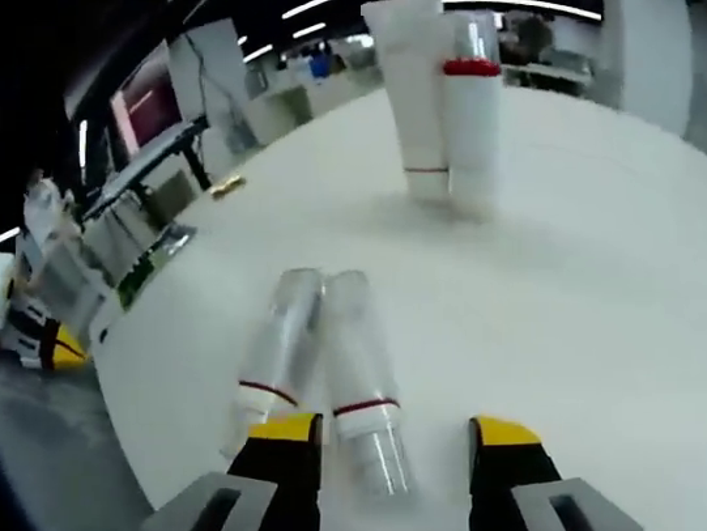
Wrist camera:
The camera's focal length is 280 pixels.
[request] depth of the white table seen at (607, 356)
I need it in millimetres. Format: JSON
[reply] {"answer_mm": 103}
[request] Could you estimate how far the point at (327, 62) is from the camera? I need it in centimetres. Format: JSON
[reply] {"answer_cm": 225.4}
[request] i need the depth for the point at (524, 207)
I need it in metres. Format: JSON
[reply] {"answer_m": 0.212}
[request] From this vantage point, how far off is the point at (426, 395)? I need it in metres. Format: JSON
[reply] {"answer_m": 0.126}
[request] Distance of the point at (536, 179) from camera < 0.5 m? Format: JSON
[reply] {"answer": true}
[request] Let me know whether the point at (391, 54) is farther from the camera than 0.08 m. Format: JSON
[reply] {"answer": true}
